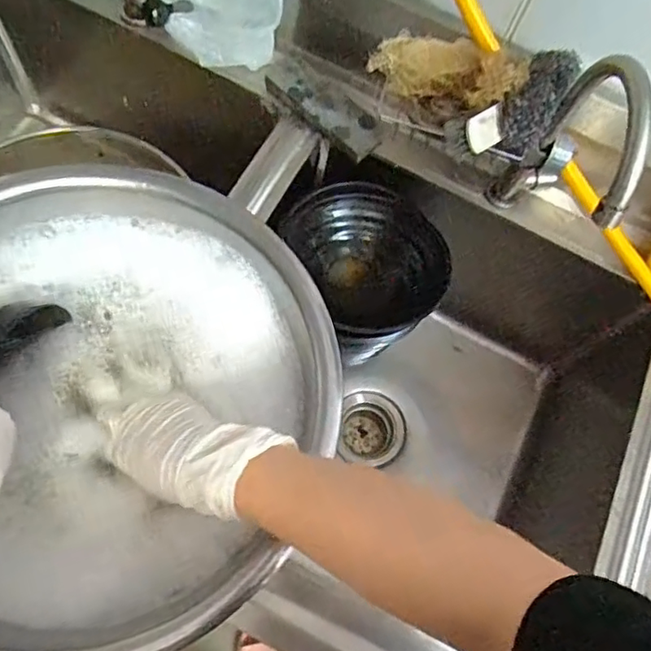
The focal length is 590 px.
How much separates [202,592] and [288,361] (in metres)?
0.188

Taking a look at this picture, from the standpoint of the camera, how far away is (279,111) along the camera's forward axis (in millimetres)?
721

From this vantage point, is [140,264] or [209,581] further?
[140,264]

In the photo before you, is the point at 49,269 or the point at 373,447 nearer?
the point at 49,269

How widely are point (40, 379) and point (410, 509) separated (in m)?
0.335

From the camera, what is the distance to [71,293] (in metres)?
0.513

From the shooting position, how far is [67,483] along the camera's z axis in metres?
0.461

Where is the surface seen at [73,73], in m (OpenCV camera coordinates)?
(-0.423, -0.423, 0.991)

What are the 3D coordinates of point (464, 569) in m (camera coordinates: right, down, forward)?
(0.071, 0.125, 0.304)

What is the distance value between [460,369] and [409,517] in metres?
0.894

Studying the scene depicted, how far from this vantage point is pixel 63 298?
51.1 cm

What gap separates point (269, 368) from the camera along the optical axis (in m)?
0.497

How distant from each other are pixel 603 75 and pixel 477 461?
2.815ft

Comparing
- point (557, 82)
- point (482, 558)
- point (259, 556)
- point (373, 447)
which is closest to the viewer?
point (482, 558)

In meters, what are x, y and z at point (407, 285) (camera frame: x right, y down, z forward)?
(0.100, -0.049, 0.723)

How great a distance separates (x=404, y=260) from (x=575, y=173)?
0.211 meters

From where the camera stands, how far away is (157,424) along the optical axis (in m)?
0.454

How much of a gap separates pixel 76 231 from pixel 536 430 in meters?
0.665

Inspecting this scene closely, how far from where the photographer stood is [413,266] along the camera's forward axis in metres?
0.718

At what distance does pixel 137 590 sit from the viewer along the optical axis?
16.77 inches

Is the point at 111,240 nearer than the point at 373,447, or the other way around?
the point at 111,240

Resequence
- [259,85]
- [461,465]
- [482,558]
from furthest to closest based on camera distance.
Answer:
[461,465] → [259,85] → [482,558]

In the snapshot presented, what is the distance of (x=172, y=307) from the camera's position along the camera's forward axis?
514mm
